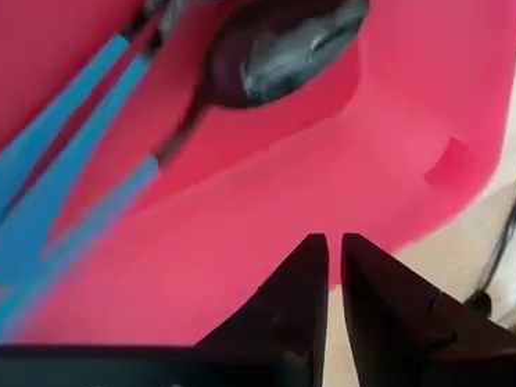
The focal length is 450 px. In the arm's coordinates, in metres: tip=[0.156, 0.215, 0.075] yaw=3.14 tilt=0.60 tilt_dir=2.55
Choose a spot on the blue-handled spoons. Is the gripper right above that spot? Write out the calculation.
Blue-handled spoons: pixel (110, 114)
Going straight down, the gripper lands at: (213, 117)
Offset right in the picture ~ -0.034 m
Offset up in the picture ~ 0.012 m
Picture right, in the arm's axes = (cos(yaw), sin(yaw)) = (cos(3.14), sin(3.14)) = (-1.000, 0.002)
Picture up, in the arm's axes = (-sin(yaw), cos(yaw)) = (-0.002, -1.000)
Move = offset right * picture right + offset up * picture up = -0.034 * (-1.000, 0.002) + 0.012 * (-0.002, -1.000) = (0.034, -0.012) m
New position = tip + move = (0.156, 0.215) + (0.034, -0.012) = (0.190, 0.203) m
Distance to move = sqrt(0.034**2 + (-0.012)**2) = 0.036 m
Lined up (within 0.02 m)? 0.036 >= 0.02, so no
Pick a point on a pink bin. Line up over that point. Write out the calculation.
Pink bin: pixel (430, 56)
Going straight down, the gripper lands at: (213, 117)
Offset right in the picture ~ 0.063 m
Offset up in the picture ~ 0.024 m
Picture right, in the arm's axes = (cos(yaw), sin(yaw)) = (cos(3.14), sin(3.14)) = (-1.000, 0.002)
Picture up, in the arm's axes = (-sin(yaw), cos(yaw)) = (-0.002, -1.000)
Move = offset right * picture right + offset up * picture up = 0.063 * (-1.000, 0.002) + 0.024 * (-0.002, -1.000) = (-0.063, -0.024) m
New position = tip + move = (0.156, 0.215) + (-0.063, -0.024) = (0.093, 0.191) m
Distance to move = sqrt((-0.063)**2 + (-0.024)**2) = 0.067 m
Lined up before the move (within 0.02 m)? 0.067 >= 0.02, so no
